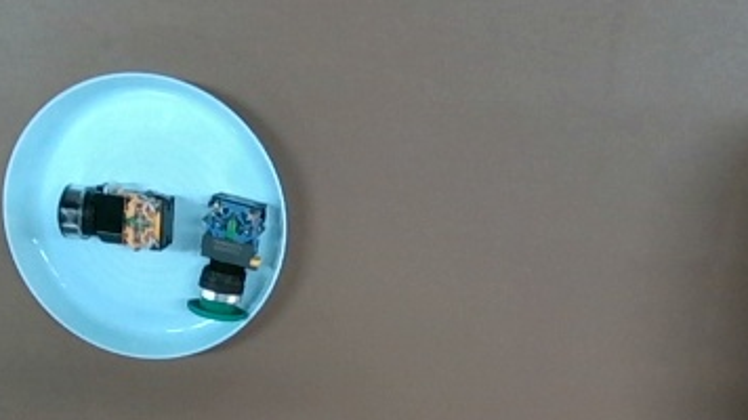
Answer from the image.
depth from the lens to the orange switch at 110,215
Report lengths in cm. 50.6 cm.
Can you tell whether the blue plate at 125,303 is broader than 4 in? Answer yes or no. Yes.
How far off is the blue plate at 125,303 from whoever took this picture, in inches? 21.7 in.
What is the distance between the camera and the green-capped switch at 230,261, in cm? 51.3 cm.
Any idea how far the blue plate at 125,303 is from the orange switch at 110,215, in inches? 2.7 in.
